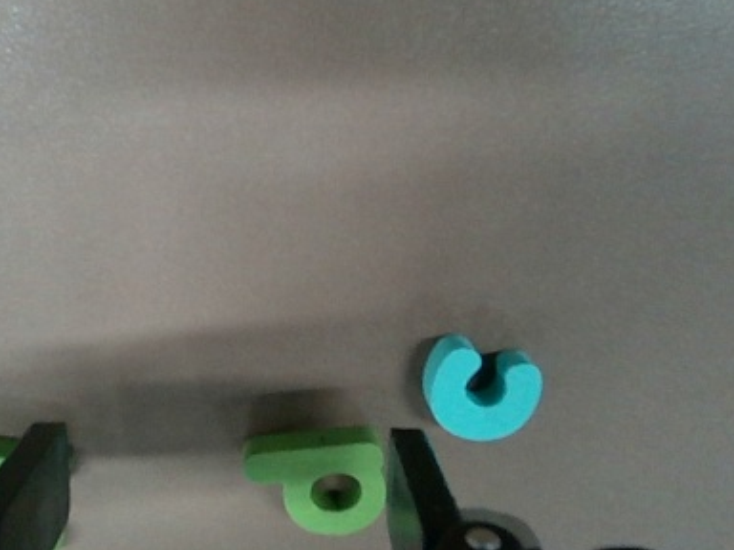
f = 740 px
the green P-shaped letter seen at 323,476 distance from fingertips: 2.6 centimeters
